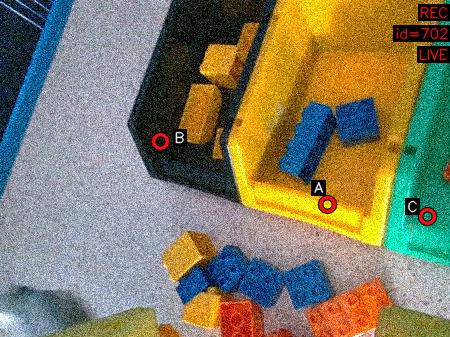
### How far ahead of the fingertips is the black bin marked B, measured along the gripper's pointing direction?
~0.26m

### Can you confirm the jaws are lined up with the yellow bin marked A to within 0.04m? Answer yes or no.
no

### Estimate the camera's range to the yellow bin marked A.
~0.24m

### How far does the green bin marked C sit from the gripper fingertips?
~0.20m

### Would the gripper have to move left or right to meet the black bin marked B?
left

